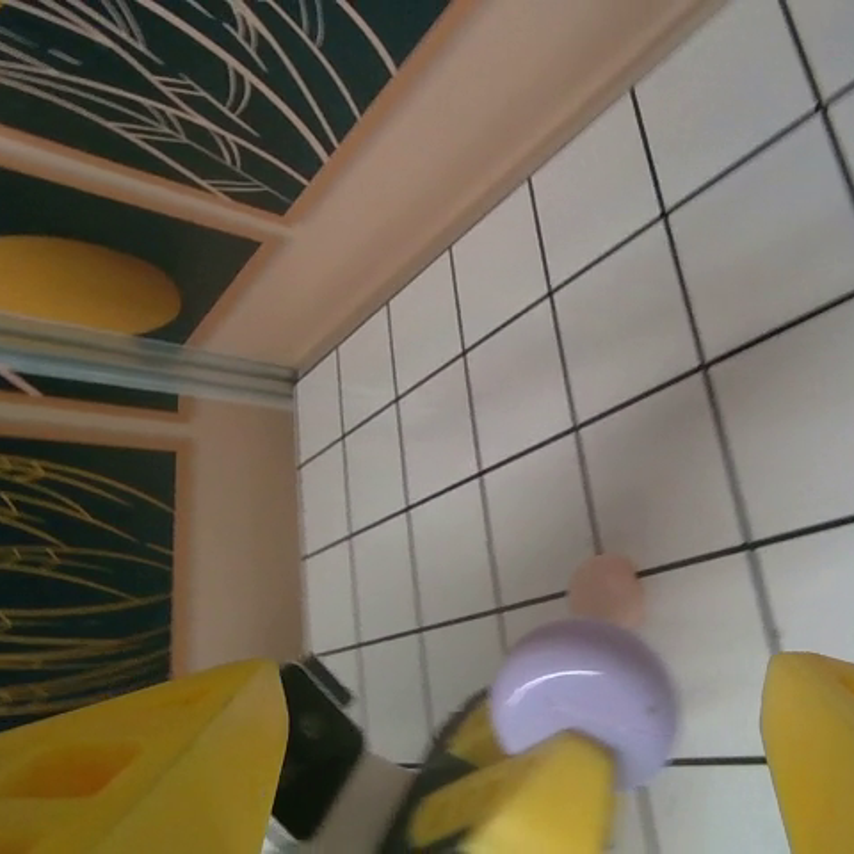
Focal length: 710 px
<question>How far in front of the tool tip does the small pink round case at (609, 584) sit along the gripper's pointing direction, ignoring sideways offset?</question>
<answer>9.8 in</answer>
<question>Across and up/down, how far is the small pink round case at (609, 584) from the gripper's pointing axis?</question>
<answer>2.2 in to the right and 7.1 in down</answer>
